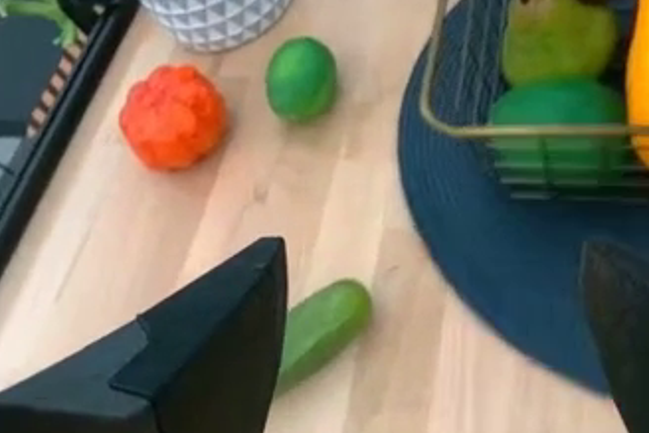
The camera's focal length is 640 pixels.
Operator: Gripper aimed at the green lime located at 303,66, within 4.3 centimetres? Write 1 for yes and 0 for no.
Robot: 0
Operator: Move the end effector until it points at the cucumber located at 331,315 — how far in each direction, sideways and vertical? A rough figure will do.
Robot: Left by 3 centimetres, down by 15 centimetres
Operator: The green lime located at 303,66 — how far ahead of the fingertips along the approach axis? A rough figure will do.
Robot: Approximately 35 centimetres
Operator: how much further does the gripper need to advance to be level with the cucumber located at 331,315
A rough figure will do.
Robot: Approximately 21 centimetres
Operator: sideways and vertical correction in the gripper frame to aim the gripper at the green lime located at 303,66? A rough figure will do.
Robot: Left by 6 centimetres, down by 4 centimetres
